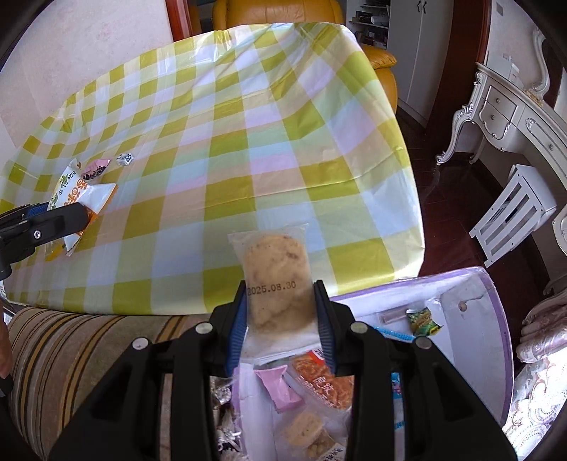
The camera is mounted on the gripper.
the spot at (122, 159) camera depth:
0.288 m
point-to-point distance the spot at (242, 121)–the spot at (122, 159):
0.222 m
farther one between the spot at (242, 121) and the spot at (211, 203):
the spot at (242, 121)
